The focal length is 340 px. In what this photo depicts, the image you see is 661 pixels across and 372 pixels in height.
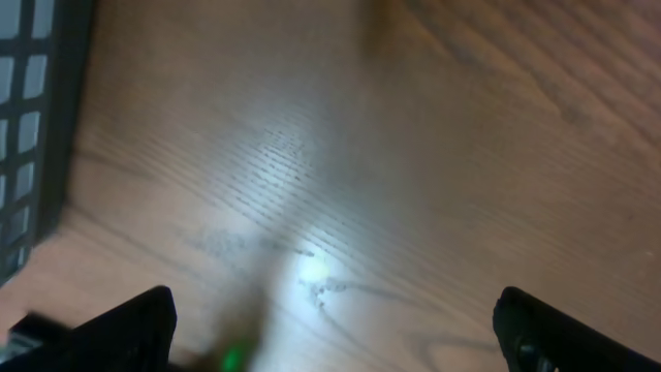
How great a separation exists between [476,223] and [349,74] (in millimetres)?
150

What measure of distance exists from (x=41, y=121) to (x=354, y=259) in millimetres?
240

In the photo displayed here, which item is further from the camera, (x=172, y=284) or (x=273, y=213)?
(x=172, y=284)

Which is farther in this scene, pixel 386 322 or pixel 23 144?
pixel 386 322

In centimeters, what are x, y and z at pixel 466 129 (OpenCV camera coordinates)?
(9.5, -4.1, 23.8)

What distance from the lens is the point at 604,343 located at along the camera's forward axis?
0.06 metres

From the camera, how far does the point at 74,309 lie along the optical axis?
0.33 m

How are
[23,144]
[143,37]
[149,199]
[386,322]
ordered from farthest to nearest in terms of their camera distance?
[386,322] → [149,199] → [143,37] → [23,144]

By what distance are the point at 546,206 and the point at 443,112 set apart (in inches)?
4.33

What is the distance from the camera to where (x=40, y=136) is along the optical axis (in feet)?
0.71

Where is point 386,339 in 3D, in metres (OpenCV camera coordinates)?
(0.050, 0.143, 0.313)

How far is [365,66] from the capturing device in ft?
0.75

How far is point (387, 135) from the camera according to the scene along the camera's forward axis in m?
0.24

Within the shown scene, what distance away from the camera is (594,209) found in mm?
251

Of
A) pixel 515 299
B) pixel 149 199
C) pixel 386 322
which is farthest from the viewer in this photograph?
pixel 386 322

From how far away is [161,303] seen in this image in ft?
0.30

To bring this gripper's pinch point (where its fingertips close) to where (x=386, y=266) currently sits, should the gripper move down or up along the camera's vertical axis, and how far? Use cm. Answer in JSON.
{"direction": "down", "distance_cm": 3.3}

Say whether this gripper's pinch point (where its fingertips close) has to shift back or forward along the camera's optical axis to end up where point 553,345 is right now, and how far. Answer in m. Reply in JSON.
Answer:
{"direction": "back", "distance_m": 0.023}

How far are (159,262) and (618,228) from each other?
1.251ft

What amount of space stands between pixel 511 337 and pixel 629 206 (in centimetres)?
23.8

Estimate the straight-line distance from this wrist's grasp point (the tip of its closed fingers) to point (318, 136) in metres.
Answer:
0.17

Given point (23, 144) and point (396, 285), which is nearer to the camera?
point (23, 144)

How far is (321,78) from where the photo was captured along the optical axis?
0.23m

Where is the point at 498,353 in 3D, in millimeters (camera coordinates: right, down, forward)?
(153, 155, 308)

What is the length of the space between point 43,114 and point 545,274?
0.38 m

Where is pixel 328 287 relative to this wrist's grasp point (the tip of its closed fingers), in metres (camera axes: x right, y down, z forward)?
(-0.003, 0.056, 0.202)

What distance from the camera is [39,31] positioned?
18.3cm
